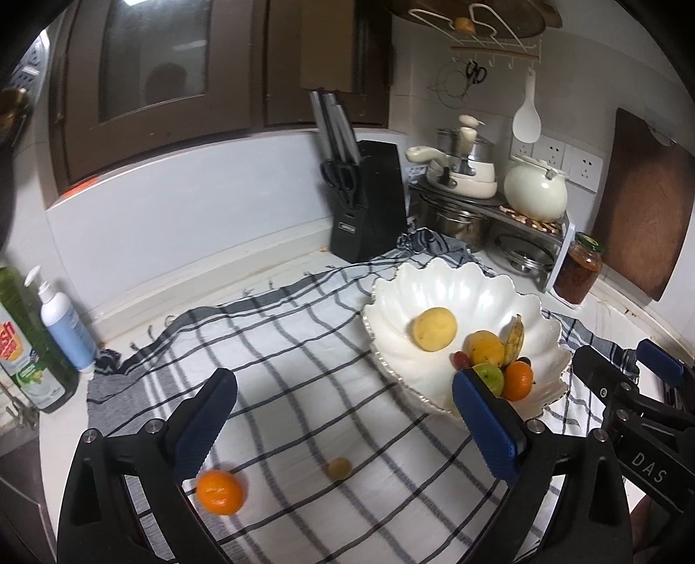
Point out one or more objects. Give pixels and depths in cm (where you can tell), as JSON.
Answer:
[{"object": "wooden cutting board", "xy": [642, 203]}, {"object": "glass jar", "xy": [580, 273]}, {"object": "white scalloped bowl", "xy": [434, 282], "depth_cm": 40.3}, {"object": "black knife block", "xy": [369, 203], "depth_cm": 45.4}, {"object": "small yellow fruit", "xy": [339, 468], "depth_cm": 21.0}, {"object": "checked cloth", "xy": [282, 347], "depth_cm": 35.1}]

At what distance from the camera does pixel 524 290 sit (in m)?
0.48

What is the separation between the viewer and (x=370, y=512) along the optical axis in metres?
0.18

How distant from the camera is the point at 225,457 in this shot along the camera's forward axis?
22.0cm

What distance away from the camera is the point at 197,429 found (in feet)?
0.23

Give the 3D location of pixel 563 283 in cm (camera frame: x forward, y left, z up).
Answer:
(44.5, -48.5, 2.5)

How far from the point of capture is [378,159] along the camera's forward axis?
0.42 metres

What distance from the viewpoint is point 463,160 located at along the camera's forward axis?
19.06 inches

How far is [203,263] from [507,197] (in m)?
0.64

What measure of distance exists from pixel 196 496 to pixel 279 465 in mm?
99

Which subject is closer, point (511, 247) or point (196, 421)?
point (196, 421)

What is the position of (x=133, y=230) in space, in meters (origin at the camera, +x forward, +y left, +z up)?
(0.308, 0.324, 0.100)

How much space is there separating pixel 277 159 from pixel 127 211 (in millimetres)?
270

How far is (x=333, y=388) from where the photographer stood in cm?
30.2

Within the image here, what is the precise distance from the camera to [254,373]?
1.028ft

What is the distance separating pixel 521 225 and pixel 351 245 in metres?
0.35

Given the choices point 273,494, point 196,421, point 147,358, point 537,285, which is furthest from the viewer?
point 537,285

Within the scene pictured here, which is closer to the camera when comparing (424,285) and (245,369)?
(245,369)
